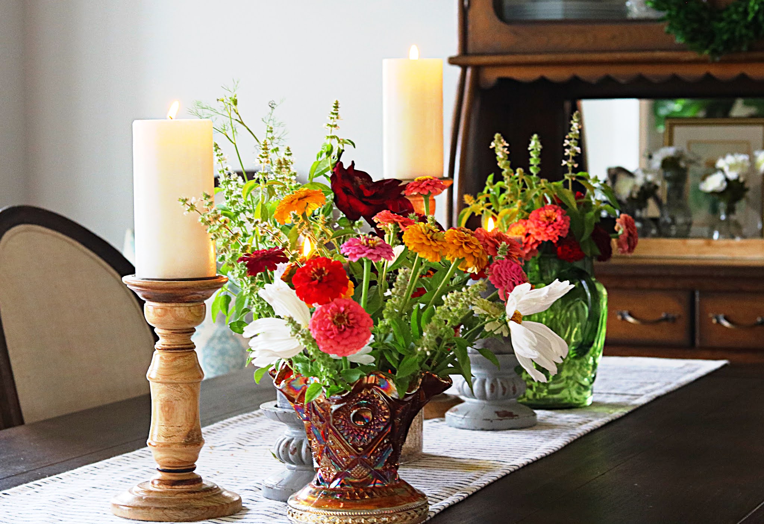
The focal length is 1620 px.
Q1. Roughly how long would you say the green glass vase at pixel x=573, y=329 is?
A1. My estimate is 0.19 m.

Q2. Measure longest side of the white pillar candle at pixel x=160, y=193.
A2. It's 0.16 m long.

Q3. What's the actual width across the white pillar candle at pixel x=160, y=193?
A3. roughly 0.08 m

